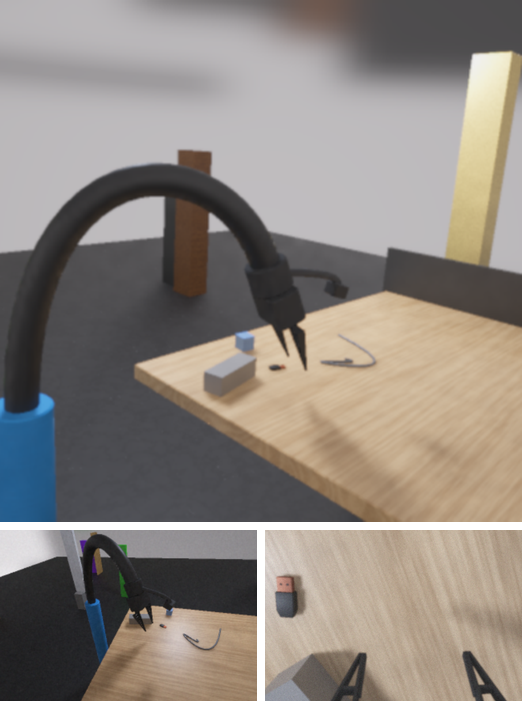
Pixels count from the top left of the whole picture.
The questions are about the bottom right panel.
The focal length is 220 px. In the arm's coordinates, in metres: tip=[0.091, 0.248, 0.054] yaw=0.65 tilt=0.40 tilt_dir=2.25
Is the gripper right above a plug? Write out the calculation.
Plug: at (286, 597)
Spot straight below the gripper: (411, 617)
Offset right in the image: about -0.099 m
Offset up in the image: about 0.021 m
Image right, in the arm's axes = (cos(yaw), sin(yaw)) = (cos(0.65), sin(0.65)) = (0.796, 0.605)
Image up, in the arm's axes = (-sin(yaw), cos(yaw)) = (-0.605, 0.796)
Move = offset right * image right + offset up * image up = -0.099 * (0.796, 0.605) + 0.021 * (-0.605, 0.796) = (-0.092, -0.043) m
Goal = tip + move = (0.091, 0.248) + (-0.092, -0.043) = (-0.001, 0.205) m
Distance to move = sqrt((-0.092)^2 + (-0.043)^2) = 0.102 m
Lined up (within 0.02 m)? 0.102 >= 0.02, so no
